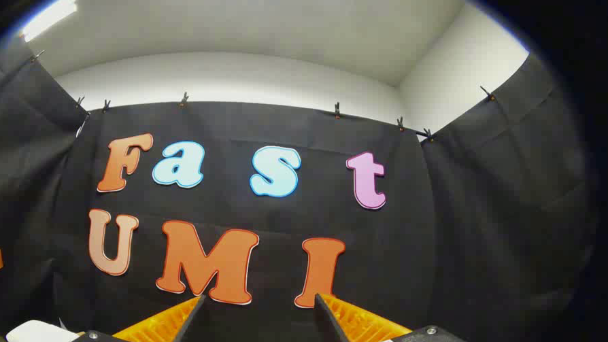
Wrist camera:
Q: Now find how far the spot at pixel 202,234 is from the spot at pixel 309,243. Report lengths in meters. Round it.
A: Looks like 0.39 m.
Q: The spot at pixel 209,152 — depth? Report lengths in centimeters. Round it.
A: The spot at pixel 209,152 sits about 82 cm away.
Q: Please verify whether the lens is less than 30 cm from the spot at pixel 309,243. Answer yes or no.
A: No.
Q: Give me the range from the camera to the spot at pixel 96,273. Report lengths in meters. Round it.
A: Approximately 0.46 m.
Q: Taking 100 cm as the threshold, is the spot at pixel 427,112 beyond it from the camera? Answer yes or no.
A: Yes.
